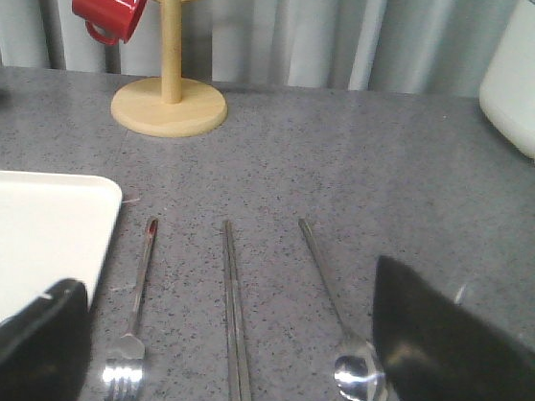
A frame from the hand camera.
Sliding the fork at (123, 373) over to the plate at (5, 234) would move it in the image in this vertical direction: up.
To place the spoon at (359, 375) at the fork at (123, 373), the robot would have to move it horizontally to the left in the image.
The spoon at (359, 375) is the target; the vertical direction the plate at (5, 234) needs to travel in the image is down.
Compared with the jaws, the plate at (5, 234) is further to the left in the image.
